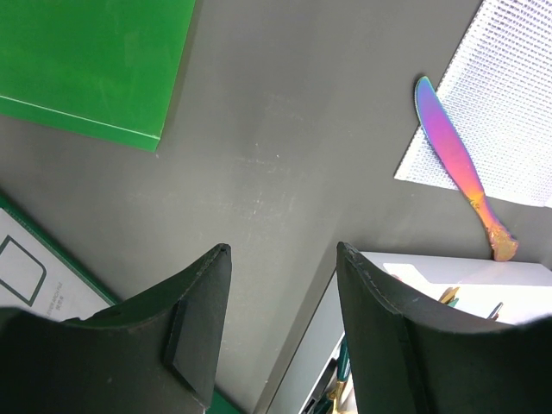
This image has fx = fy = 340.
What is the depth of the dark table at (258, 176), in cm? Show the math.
Actual size ≈ 24.7 cm
Edges: (102, 279), (454, 49)
Apparent size = sqrt((454 - 102)^2 + (279 - 49)^2) = 420 px
Distance from the camera = focal length * actual size / apparent size = 340 * 24.7 / 420 = 20.0 cm
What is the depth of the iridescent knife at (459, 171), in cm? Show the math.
Actual size ≈ 1.9 cm
Edges: (449, 177), (473, 164)
Apparent size = sqrt((473 - 449)^2 + (177 - 164)^2) = 27 px
Distance from the camera = focal length * actual size / apparent size = 340 * 1.9 / 27 = 23.9 cm
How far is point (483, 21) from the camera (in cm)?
18.8
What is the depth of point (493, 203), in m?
0.275
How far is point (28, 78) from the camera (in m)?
0.134
